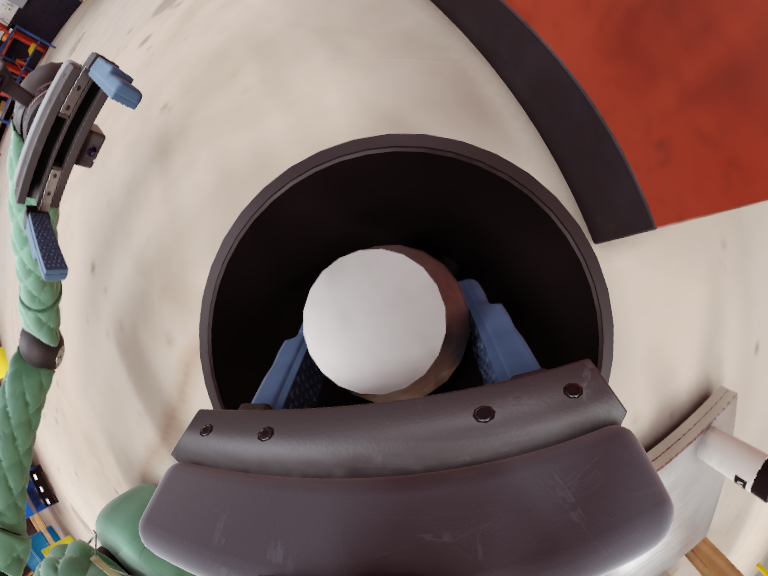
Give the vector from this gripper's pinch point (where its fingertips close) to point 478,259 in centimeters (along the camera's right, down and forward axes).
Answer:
(8.8, -4.0, 12.5)

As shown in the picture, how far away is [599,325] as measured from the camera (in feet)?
0.373

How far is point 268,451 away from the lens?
55 mm

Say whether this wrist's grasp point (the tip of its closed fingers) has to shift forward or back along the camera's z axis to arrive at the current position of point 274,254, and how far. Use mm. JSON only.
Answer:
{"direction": "forward", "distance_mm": 25}

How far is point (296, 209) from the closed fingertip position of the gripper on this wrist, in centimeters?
7.9

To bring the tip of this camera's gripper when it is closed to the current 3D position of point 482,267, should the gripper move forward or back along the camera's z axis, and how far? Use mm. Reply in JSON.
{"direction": "forward", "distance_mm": 133}

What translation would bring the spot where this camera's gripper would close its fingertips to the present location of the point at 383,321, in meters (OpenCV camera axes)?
(-0.005, -0.002, -0.065)

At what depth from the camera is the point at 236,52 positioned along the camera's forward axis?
0.431 metres

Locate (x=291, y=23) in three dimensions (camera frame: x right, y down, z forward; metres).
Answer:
(-0.195, -0.558, 0.414)

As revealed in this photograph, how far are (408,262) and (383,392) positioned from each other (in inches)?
1.57

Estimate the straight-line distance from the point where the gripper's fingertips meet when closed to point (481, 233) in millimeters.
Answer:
105

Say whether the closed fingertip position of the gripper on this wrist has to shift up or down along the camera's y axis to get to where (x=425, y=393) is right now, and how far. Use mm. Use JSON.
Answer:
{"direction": "down", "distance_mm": 31}

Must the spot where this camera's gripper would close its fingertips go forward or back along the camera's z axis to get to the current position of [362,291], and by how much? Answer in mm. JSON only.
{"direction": "back", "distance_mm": 63}

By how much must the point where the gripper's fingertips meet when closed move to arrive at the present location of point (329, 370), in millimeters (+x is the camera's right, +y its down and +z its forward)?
(-22, 14, -65)

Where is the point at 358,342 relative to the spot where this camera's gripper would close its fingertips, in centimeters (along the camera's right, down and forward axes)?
(-1.3, 0.5, -6.5)

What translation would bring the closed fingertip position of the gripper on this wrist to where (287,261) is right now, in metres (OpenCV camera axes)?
(-0.073, -0.030, 0.046)

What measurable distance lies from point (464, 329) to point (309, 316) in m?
0.060

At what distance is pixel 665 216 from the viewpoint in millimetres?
188

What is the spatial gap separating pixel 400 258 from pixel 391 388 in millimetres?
39

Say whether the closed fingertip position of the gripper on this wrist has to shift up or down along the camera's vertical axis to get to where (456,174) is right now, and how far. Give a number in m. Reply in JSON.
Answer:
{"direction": "up", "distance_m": 0.070}
